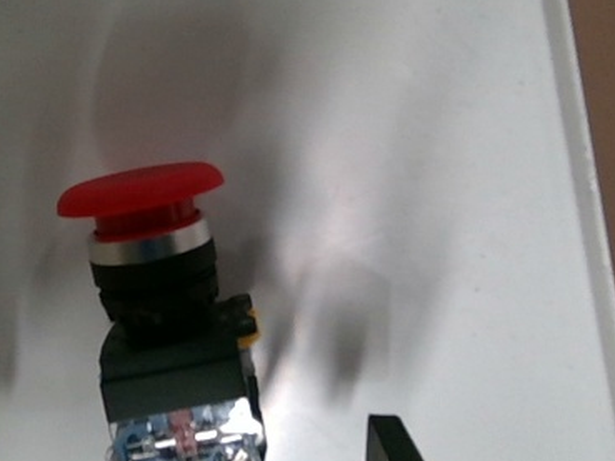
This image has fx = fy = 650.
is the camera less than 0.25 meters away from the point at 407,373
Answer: yes
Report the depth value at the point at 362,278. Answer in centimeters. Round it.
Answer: 18 centimeters
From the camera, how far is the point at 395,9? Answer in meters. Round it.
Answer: 0.17 meters
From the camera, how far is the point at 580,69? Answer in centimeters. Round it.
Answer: 18 centimeters
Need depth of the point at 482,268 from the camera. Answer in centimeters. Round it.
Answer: 18 centimeters
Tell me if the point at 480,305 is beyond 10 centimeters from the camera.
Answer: yes
